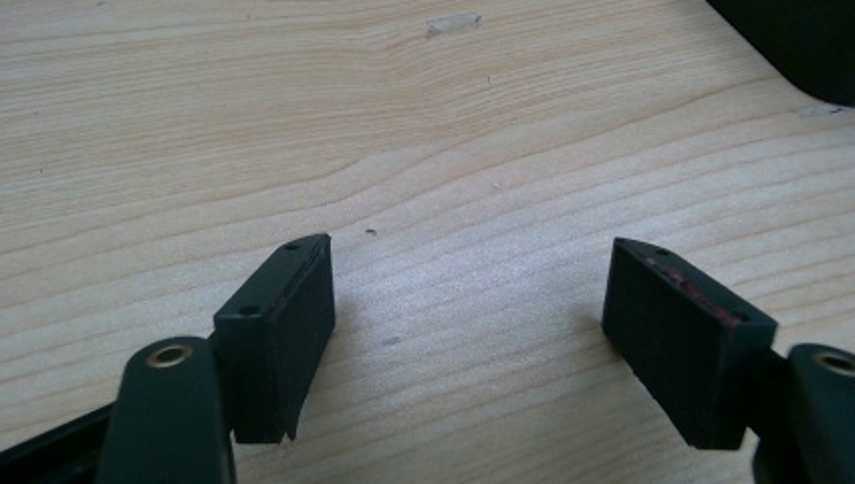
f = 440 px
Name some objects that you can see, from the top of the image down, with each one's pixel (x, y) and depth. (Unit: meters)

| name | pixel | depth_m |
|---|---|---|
| black object | [702, 351] | 0.071 |
| black object | [180, 400] | 0.061 |

